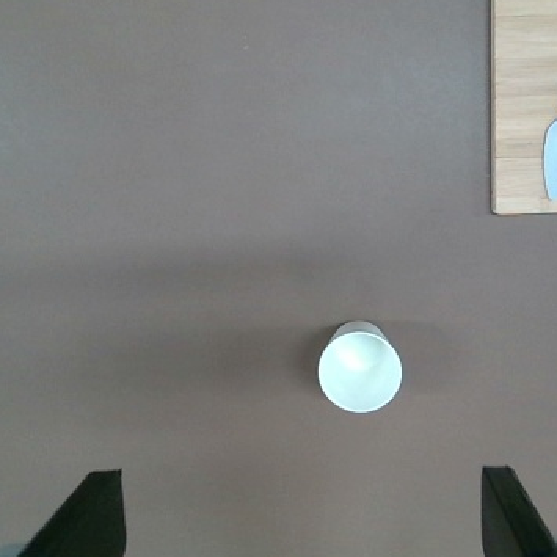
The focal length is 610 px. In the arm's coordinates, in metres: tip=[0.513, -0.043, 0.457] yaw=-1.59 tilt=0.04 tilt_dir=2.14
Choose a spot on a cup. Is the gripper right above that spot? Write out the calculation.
Cup: at (358, 364)
Going straight down, the gripper lands at: (343, 252)
Offset right in the picture: about 0.014 m
Offset up in the picture: about -0.101 m
Picture right, in the arm's axes = (cos(yaw), sin(yaw)) = (cos(-1.59), sin(-1.59)) = (-0.019, -1.000)
Picture up, in the arm's axes = (-sin(yaw), cos(yaw)) = (1.000, -0.019)
Move = offset right * picture right + offset up * picture up = 0.014 * (-0.019, -1.000) + (-0.101) * (1.000, -0.019) = (-0.101, -0.012) m
Target = tip + move = (0.513, -0.043) + (-0.101, -0.012) = (0.412, -0.055) m
Length of the move = sqrt((-0.101)^2 + (-0.012)^2) = 0.102 m
Lined up (within 0.02 m)? 0.102 >= 0.02, so no
